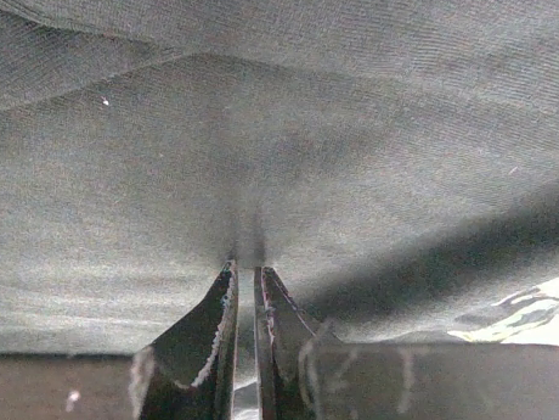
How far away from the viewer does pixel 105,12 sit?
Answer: That's 0.078 m.
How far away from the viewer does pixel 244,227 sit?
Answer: That's 0.134 m.
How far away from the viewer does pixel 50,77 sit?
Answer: That's 0.084 m.
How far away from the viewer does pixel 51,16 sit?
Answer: That's 0.078 m.
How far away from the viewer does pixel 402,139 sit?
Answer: That's 0.117 m.
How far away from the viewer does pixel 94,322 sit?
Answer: That's 0.166 m.
